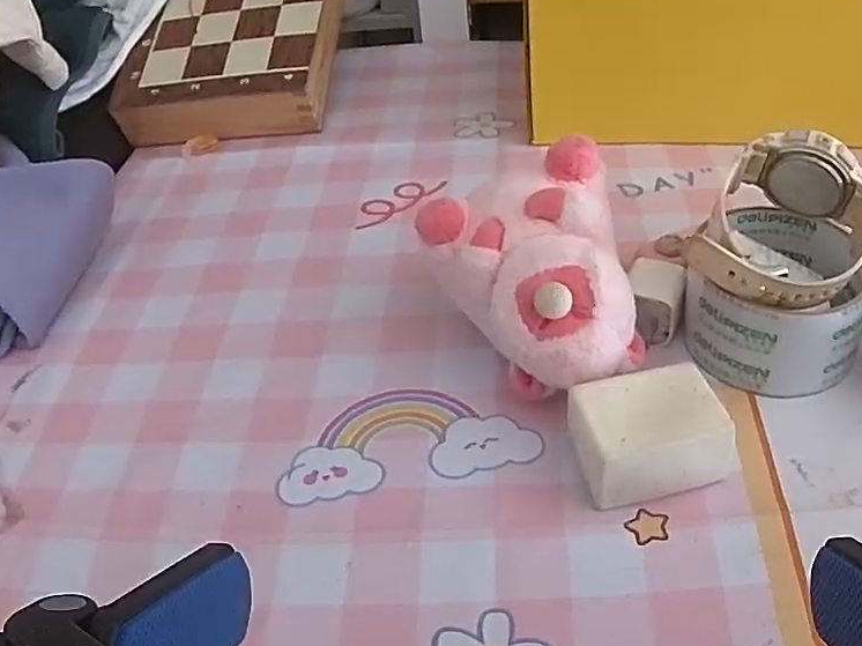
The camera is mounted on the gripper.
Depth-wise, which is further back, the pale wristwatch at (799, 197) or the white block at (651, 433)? pale wristwatch
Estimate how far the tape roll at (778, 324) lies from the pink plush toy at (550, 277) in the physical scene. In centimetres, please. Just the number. 9.2
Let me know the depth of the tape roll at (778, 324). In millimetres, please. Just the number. 333
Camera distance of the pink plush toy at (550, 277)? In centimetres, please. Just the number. 32.6
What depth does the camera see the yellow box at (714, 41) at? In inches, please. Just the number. 18.9
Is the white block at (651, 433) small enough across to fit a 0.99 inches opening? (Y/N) N
